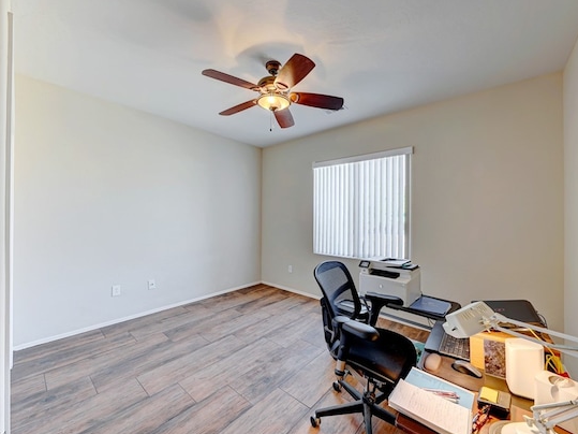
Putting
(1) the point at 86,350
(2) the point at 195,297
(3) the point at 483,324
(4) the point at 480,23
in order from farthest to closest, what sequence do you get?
(2) the point at 195,297 → (1) the point at 86,350 → (4) the point at 480,23 → (3) the point at 483,324

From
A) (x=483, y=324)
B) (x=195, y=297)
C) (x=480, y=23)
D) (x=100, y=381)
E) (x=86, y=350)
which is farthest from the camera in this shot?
(x=195, y=297)

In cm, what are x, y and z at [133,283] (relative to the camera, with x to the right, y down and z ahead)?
(-192, 82, 298)

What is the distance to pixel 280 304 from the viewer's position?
3468 mm

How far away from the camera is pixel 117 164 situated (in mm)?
2842

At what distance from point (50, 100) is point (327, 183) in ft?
10.7

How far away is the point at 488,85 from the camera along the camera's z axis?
7.58 ft

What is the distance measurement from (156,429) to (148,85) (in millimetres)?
2812

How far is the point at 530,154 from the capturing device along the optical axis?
7.17 feet

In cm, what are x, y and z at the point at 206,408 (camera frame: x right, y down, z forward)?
(-56, 130, 163)

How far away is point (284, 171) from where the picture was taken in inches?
164

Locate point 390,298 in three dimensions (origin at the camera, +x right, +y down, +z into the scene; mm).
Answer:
(822, 655, 1944)

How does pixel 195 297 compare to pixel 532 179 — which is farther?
pixel 195 297

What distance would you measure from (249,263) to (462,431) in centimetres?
382

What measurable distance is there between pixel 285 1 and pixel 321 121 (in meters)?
1.87

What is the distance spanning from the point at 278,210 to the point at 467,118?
2.84 metres

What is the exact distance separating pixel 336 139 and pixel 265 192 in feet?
5.31

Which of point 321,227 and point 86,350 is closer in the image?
point 86,350

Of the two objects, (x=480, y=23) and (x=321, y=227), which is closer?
(x=480, y=23)

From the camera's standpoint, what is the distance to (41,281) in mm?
2372

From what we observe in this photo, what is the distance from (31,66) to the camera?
2095 millimetres

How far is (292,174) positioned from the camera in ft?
13.3

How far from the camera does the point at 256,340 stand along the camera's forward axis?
2513mm
